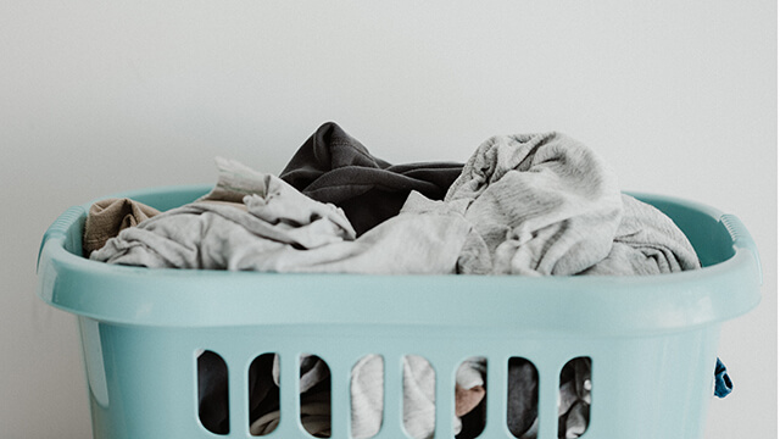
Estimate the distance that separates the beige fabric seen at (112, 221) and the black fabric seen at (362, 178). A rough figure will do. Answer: roughly 221 mm
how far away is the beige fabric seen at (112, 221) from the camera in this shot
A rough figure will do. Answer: Maybe 1049 mm.
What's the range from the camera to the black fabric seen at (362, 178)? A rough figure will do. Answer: Approximately 1072 mm.
